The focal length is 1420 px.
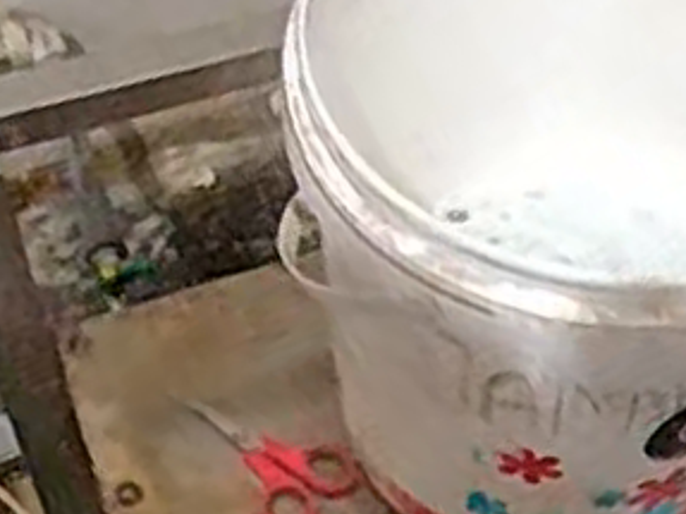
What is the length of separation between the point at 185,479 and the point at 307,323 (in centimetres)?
13.4

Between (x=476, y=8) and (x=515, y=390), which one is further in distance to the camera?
(x=476, y=8)

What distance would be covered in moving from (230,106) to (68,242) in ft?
0.677

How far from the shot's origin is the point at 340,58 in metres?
0.881

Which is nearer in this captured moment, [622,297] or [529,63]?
[622,297]

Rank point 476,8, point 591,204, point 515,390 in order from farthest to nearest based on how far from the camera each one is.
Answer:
point 591,204, point 476,8, point 515,390

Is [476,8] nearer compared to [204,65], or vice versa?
[476,8]

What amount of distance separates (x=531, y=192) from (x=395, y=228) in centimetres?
38.4

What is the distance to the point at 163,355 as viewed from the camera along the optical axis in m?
0.920

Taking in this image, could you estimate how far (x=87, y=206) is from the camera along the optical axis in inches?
54.65

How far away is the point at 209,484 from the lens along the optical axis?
0.868 metres

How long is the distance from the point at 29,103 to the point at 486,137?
508mm

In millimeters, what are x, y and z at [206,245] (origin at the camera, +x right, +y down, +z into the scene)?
(-138, -12, 1474)

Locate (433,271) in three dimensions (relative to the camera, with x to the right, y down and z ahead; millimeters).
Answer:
(39, 6, 605)

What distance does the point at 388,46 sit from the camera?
34.29 inches

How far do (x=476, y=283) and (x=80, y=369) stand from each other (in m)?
0.377

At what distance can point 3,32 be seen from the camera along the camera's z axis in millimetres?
1203

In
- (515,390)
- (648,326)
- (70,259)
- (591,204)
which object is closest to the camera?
(648,326)

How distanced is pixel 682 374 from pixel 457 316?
0.112 meters

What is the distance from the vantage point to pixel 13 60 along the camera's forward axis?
123.4cm

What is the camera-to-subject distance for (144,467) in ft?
2.897

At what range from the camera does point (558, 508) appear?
2.473 feet

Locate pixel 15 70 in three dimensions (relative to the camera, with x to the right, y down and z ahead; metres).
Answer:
(-0.277, -0.158, 1.241)
